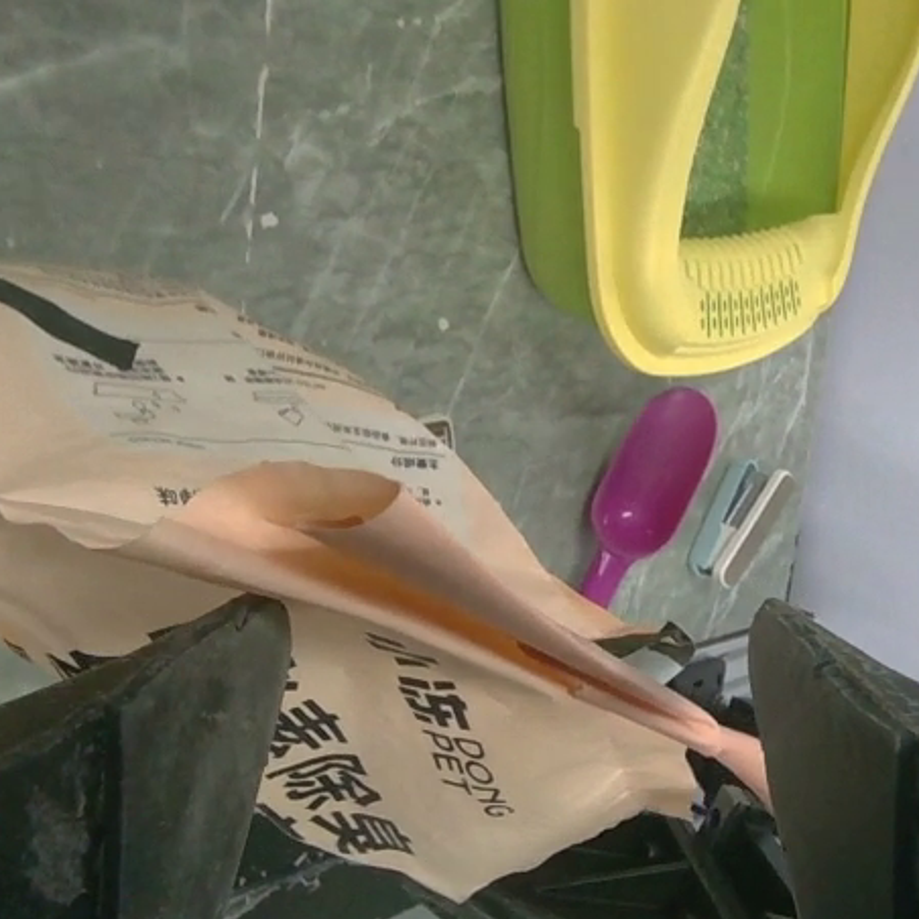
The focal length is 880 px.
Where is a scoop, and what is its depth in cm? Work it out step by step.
Position in the image: (653, 476)
Edges: (603, 474), (681, 514)
Size in pixels = √((681 - 603)² + (514 - 474)²) = 88 px
Real size ≈ 5.8 cm
Distance = focal length × real size / size in pixels = 880 × 5.8 / 88 = 58.0 cm
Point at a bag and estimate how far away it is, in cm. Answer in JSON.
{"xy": [210, 503], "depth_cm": 13.0}
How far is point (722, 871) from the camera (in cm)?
25.3
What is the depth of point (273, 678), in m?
0.138
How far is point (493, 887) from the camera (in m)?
0.233
